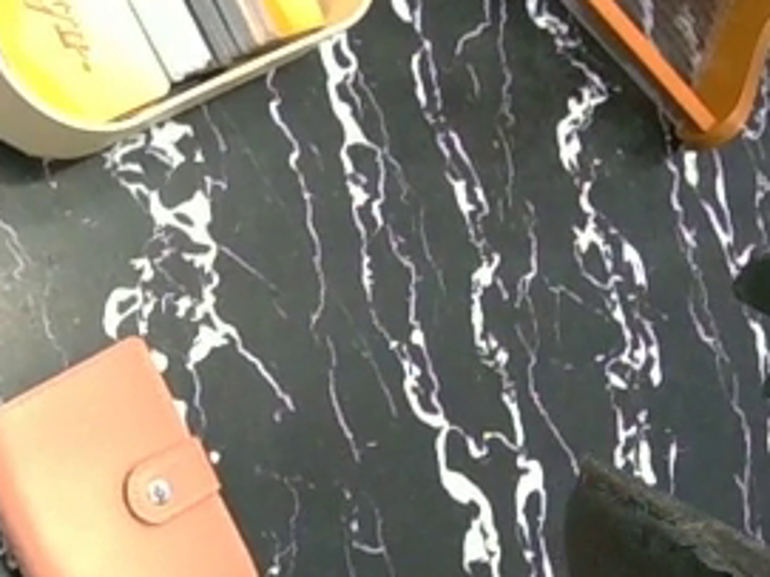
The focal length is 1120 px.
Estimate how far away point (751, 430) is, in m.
0.633
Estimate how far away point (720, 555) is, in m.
0.105
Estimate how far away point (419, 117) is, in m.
0.529
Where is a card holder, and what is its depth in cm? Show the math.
Location: (98, 478)
Opposite edges: (19, 567), (214, 469)
Size in pixels = √((214 - 19)² + (567 - 469)²) = 218 px
Real size ≈ 7.9 cm
Depth = focal length · real size / size in pixels = 1120 · 7.9 / 218 = 40.6 cm
